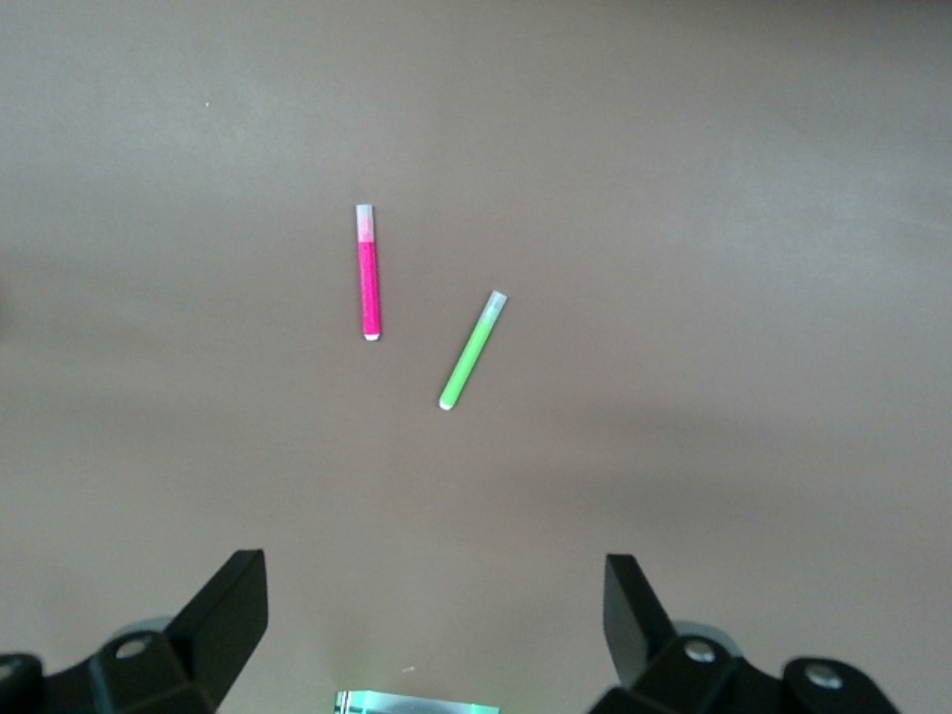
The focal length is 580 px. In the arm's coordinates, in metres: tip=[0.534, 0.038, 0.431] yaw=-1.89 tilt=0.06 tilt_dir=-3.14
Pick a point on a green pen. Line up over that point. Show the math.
Green pen: at (484, 326)
Going straight down, the gripper lands at: (456, 344)
Offset right in the image ≈ 0.028 m
Offset up in the image ≈ 0.019 m
Image right, in the arm's axes = (cos(yaw), sin(yaw)) = (cos(-1.89), sin(-1.89)) = (-0.314, -0.949)
Image up, in the arm's axes = (-sin(yaw), cos(yaw)) = (0.949, -0.314)
Move = offset right * image right + offset up * image up = 0.028 * (-0.314, -0.949) + 0.019 * (0.949, -0.314) = (0.009, -0.033) m
Target = tip + move = (0.534, 0.038) + (0.009, -0.033) = (0.543, 0.005) m
Length of the move = sqrt(0.009^2 + (-0.033)^2) = 0.034 m
Lined up before moving (within 0.02 m)? 0.034 >= 0.02, so no
